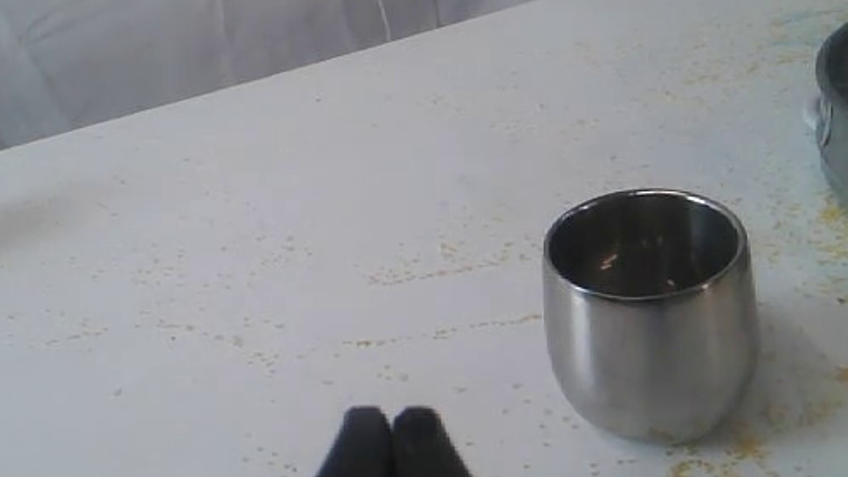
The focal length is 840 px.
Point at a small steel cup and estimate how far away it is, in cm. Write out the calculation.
Pixel: (648, 281)
Edges: (651, 190), (651, 440)
Apparent span = 440 - 190 = 250 px
True span ≈ 9.0 cm
Depth = focal length · true span / apparent span = 840 · 9.0 / 250 = 30.2 cm
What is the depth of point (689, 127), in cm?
48.9
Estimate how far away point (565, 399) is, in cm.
34.0
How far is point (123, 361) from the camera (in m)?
0.429
